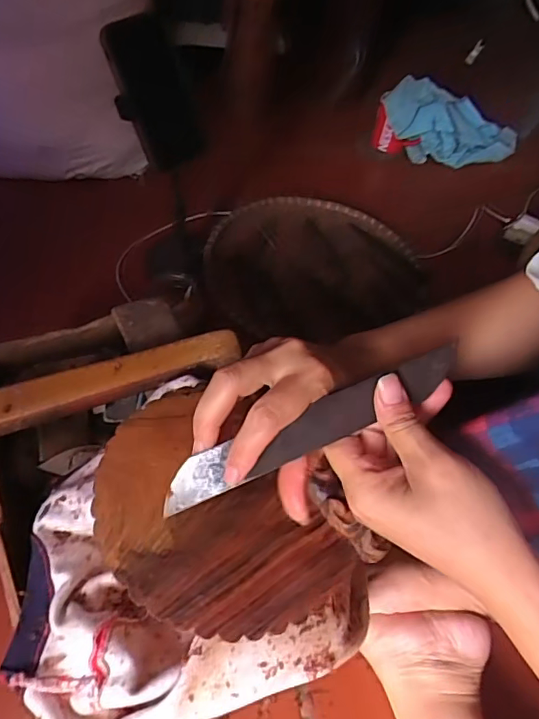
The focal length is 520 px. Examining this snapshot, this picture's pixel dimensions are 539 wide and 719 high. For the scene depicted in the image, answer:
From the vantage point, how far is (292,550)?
1.071ft

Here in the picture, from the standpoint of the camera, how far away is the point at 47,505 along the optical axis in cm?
44.6

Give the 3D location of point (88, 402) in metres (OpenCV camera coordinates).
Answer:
(-0.170, 0.040, 0.487)

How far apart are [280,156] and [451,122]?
0.340 metres

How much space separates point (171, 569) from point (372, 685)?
12.19 inches

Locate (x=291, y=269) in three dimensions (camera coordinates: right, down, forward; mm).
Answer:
(34, -142, 819)

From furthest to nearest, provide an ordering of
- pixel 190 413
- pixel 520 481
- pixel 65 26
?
pixel 65 26, pixel 190 413, pixel 520 481

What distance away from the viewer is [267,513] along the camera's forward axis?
13.19 inches

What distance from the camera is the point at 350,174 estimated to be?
102.0cm

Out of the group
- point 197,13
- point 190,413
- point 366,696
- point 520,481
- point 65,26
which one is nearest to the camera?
point 520,481

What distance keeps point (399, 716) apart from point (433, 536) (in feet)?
0.972

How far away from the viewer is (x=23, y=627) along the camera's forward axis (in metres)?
0.402

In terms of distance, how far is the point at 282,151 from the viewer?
0.931 meters

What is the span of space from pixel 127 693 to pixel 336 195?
914 millimetres

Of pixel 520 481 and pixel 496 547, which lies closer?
pixel 496 547

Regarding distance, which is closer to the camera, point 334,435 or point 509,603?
point 509,603

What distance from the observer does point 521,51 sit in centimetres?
113.0

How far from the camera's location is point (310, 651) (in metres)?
0.375

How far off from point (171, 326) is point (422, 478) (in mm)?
364

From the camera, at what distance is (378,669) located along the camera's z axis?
476 mm

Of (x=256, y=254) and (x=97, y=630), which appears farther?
(x=256, y=254)

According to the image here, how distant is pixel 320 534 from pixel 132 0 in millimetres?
919

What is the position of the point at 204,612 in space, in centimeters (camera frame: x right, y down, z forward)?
(-3.7, 14.2, 29.2)
